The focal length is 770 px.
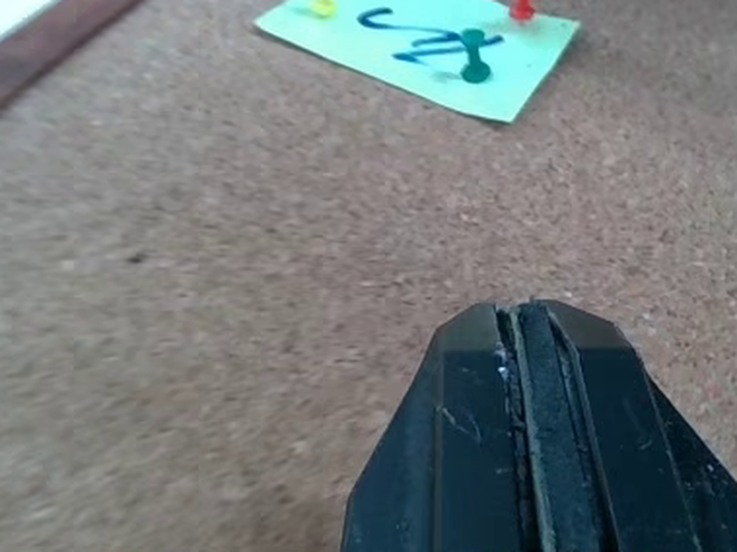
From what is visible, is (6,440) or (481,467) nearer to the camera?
(481,467)

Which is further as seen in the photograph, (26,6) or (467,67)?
(26,6)

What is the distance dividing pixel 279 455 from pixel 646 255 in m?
0.093

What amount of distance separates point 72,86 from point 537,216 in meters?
0.124

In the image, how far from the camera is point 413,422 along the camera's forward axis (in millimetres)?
74

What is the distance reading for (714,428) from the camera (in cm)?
14.3

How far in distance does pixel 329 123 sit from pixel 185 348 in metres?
0.073

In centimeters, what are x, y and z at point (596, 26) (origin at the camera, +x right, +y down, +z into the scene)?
(6.9, -7.6, 22.6)

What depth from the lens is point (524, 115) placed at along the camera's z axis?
0.655 ft

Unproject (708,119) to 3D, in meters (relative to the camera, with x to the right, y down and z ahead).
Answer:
(0.093, -0.043, 0.200)

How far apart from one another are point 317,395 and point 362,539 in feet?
0.278

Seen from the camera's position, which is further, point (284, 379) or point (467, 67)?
point (467, 67)

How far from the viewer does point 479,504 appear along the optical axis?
0.203 feet

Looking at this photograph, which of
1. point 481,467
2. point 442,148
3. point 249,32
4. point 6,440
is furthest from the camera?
point 249,32

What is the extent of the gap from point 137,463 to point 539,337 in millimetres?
88

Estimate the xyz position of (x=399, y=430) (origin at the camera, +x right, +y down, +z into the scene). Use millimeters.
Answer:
(3, 15, 74)

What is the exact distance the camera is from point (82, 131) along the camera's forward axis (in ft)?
0.633

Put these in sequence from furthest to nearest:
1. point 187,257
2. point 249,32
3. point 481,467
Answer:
point 249,32 > point 187,257 > point 481,467

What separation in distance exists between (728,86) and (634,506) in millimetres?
185

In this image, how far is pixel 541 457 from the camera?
0.214ft

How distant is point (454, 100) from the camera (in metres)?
0.202

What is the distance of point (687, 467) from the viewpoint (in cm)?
6.4

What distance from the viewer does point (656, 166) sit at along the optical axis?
188 millimetres
